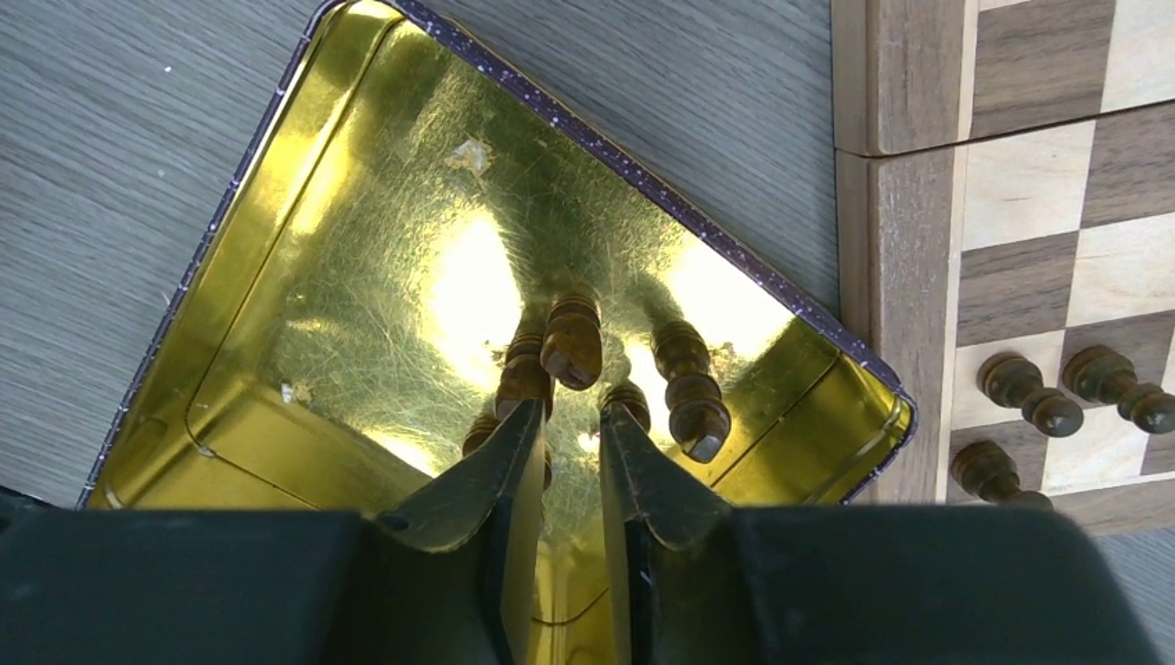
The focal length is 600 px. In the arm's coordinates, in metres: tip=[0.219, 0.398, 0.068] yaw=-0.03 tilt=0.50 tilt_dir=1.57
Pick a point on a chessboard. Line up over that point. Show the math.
Chessboard: pixel (1009, 229)
Where the gripper would land: (569, 391)
Offset right in the picture ~ 0.118 m
Offset up in the picture ~ 0.042 m
Picture right, in the arm's axes = (cos(yaw), sin(yaw)) = (cos(-0.03), sin(-0.03)) = (1.000, -0.030)
Picture up, in the arm's axes = (-sin(yaw), cos(yaw)) = (0.030, 1.000)
Move = offset right * picture right + offset up * picture up = 0.118 * (1.000, -0.030) + 0.042 * (0.030, 1.000) = (0.119, 0.038) m
Target = tip + move = (0.219, 0.398) + (0.119, 0.038) = (0.338, 0.436) m
Length of the move = sqrt(0.119**2 + 0.038**2) = 0.125 m
Lined up before the move (within 0.02 m)? 0.125 >= 0.02, so no
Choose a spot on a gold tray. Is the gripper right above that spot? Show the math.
Gold tray: pixel (430, 200)
Where the gripper would land: (569, 391)
Offset right in the picture ~ -0.041 m
Offset up in the picture ~ 0.046 m
Picture right, in the arm's axes = (cos(yaw), sin(yaw)) = (cos(-0.03), sin(-0.03)) = (1.000, -0.030)
Picture up, in the arm's axes = (-sin(yaw), cos(yaw)) = (0.030, 1.000)
Move = offset right * picture right + offset up * picture up = -0.041 * (1.000, -0.030) + 0.046 * (0.030, 1.000) = (-0.040, 0.047) m
Target = tip + move = (0.219, 0.398) + (-0.040, 0.047) = (0.179, 0.445) m
Length of the move = sqrt((-0.040)**2 + 0.047**2) = 0.062 m
Lined up (within 0.02 m)? 0.062 >= 0.02, so no
